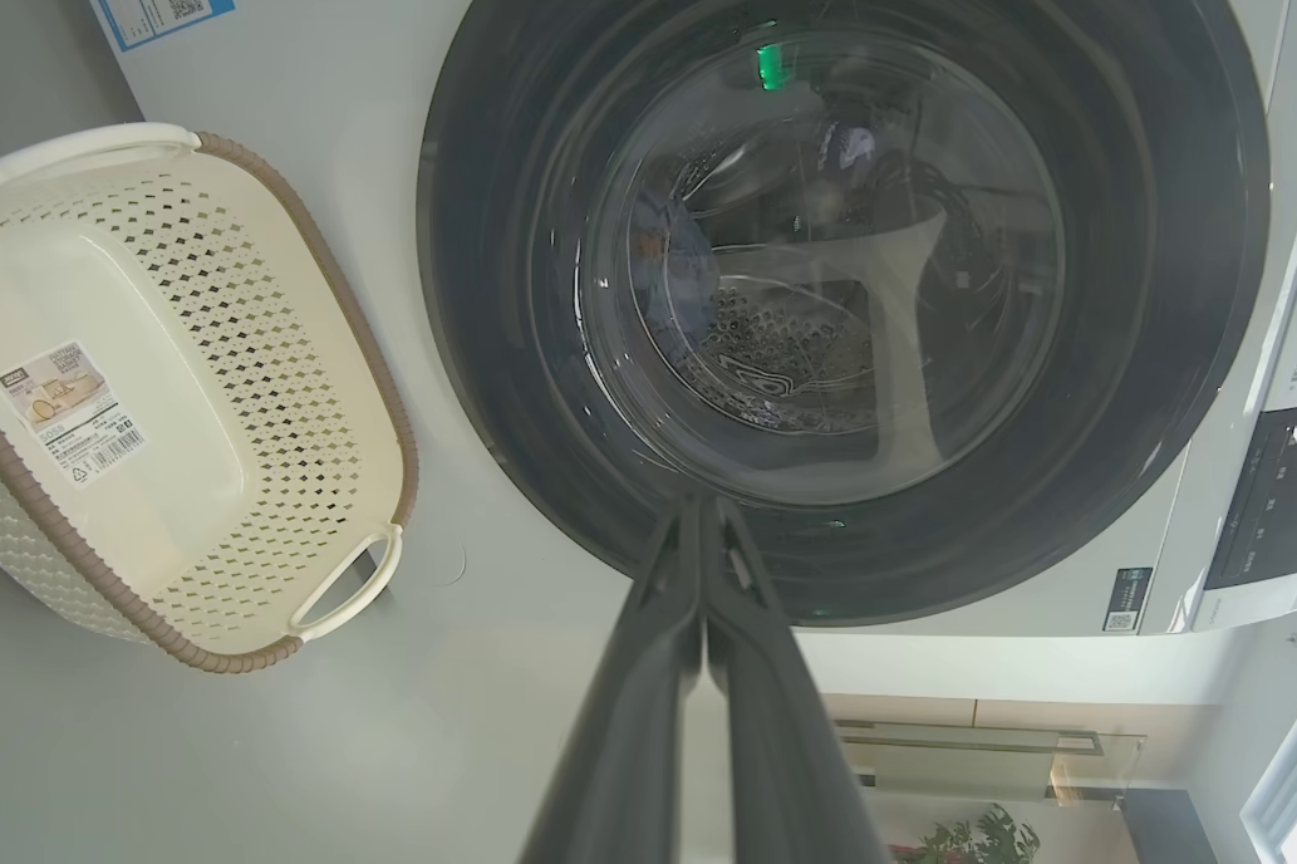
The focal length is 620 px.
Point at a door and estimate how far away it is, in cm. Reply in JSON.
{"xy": [510, 376], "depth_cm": 38.1}
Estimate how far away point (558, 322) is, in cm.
37.2
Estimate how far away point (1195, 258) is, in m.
0.29
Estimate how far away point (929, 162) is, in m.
0.33
